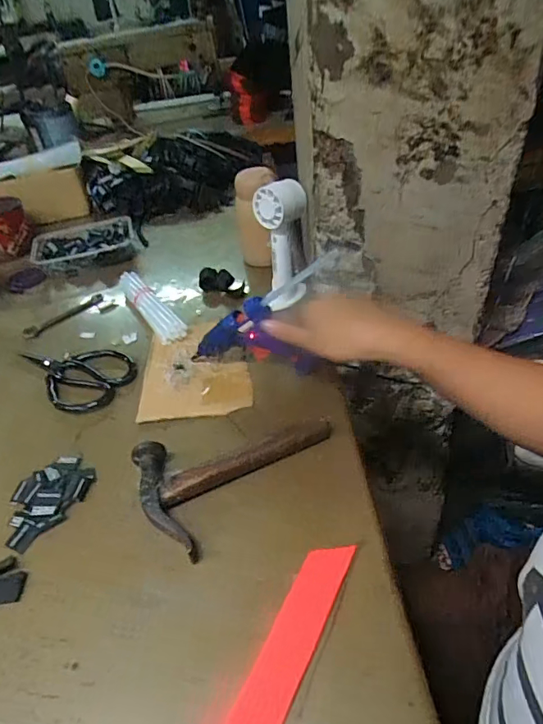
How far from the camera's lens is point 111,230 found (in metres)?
0.866

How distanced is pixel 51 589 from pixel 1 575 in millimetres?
50

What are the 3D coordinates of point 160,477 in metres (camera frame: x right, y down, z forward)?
(-0.102, 0.106, 0.432)

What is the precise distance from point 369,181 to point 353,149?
0.038 meters

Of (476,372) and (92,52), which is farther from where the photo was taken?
(92,52)

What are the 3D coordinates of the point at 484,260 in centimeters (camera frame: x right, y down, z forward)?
(25.7, -12.2, 56.7)

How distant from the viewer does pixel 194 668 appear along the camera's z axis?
1.083ft

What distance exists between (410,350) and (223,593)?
0.258 m

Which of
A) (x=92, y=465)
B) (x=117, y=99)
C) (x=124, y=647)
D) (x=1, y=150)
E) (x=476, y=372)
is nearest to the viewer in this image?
(x=124, y=647)

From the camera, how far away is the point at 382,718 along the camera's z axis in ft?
0.977

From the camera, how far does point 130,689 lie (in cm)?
32.4

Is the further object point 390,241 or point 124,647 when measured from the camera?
point 390,241

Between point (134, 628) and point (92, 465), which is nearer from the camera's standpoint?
point (134, 628)

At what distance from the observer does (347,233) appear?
0.540m

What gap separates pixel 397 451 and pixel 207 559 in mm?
495

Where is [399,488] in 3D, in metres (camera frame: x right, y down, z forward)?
(0.237, 0.234, 0.874)

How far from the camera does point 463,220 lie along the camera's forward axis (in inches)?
20.91

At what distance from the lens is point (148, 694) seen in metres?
0.321

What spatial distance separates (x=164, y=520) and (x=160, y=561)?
33 millimetres

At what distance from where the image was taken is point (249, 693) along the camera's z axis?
0.314m

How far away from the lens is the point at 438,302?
0.601 meters

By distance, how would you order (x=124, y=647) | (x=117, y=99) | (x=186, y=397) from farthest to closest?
1. (x=117, y=99)
2. (x=186, y=397)
3. (x=124, y=647)

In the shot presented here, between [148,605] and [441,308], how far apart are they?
1.554 feet
